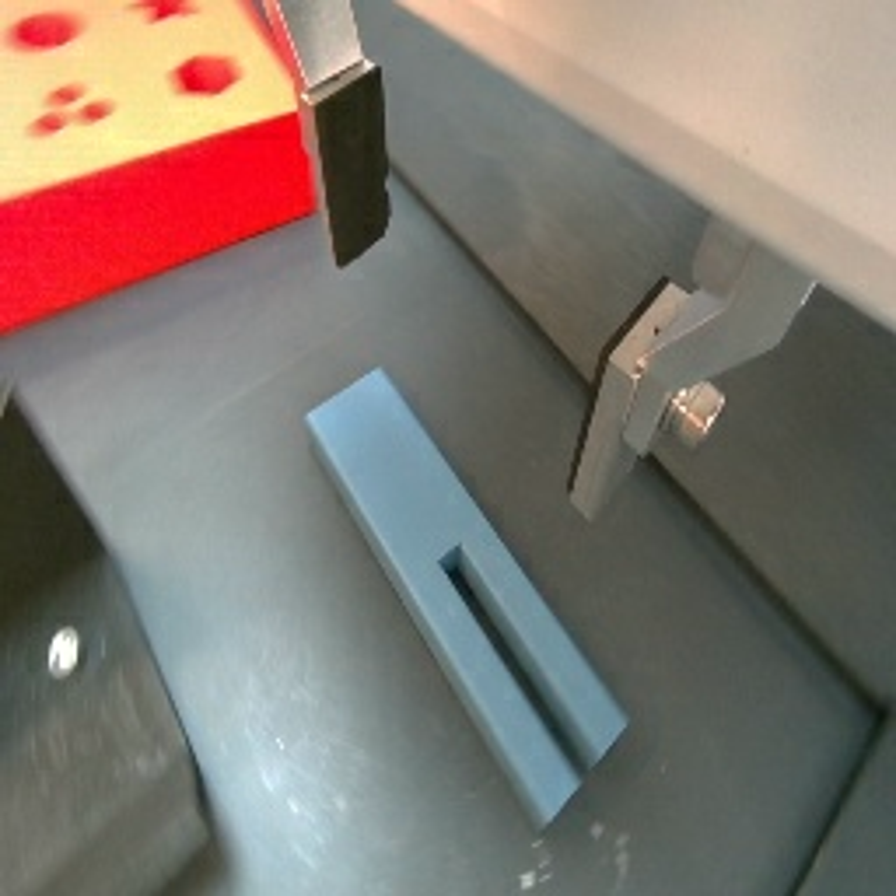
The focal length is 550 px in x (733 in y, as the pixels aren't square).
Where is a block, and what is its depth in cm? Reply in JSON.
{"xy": [530, 691], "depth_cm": 20.0}
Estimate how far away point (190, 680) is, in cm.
19.6
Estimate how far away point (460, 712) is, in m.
0.199
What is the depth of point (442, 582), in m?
0.205
